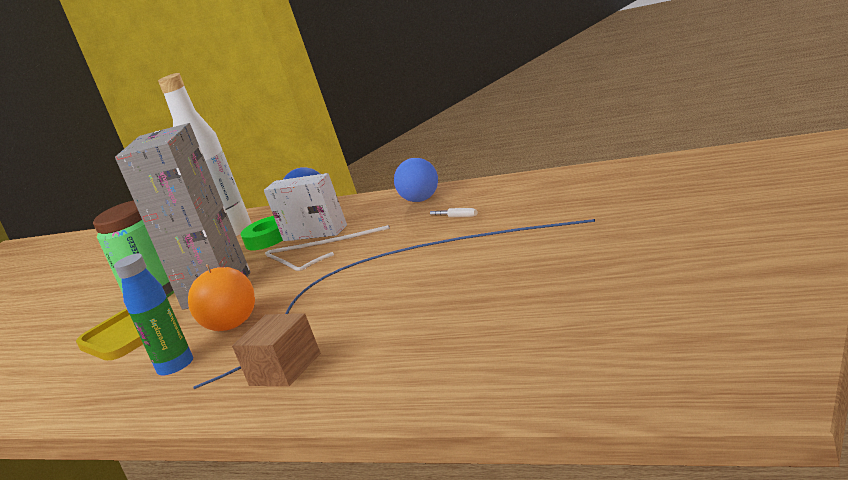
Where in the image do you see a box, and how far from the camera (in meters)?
[305, 207], 1.384 meters

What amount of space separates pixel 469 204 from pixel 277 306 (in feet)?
0.899

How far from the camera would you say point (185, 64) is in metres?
3.691

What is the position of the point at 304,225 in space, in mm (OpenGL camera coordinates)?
(-153, 19, -1399)

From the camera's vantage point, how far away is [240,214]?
150.7 cm

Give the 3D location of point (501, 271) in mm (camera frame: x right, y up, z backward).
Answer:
(81, -33, -1138)

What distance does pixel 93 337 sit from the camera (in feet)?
4.311

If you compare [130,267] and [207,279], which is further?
[207,279]

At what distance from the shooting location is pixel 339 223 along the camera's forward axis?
1.392 meters

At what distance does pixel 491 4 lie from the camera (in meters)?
5.100

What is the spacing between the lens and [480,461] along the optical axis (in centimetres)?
88.3

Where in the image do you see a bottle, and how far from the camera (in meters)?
(153, 316), 1.133 meters

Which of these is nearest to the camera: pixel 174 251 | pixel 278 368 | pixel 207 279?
pixel 278 368

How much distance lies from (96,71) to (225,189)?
8.511ft

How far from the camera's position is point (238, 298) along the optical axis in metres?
1.186

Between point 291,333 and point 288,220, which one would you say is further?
point 288,220

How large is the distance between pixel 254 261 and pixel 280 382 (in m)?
0.367

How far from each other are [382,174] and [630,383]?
3.560m

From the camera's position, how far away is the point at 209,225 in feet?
4.193
